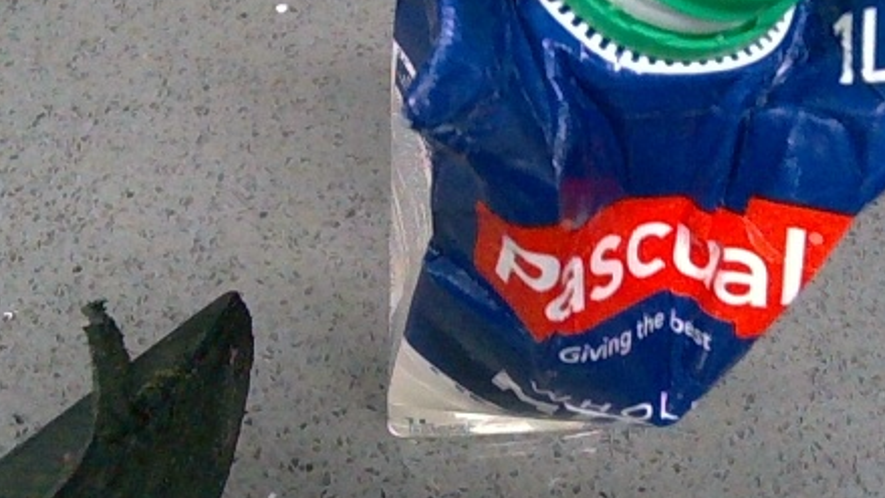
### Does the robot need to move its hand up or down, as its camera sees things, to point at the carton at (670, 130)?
up

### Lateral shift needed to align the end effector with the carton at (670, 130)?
0.7 centimeters to the right

